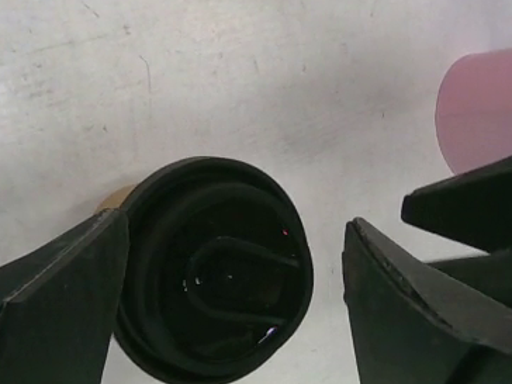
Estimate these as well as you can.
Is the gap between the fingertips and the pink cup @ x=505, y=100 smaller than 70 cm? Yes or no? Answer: Yes.
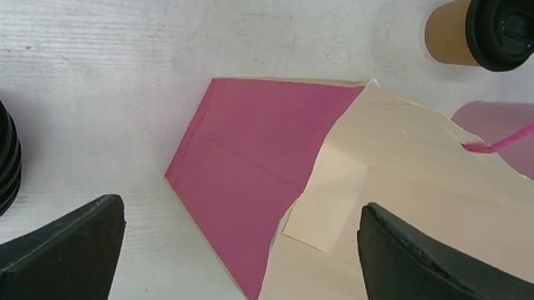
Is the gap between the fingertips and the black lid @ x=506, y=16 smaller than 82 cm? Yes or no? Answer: Yes.
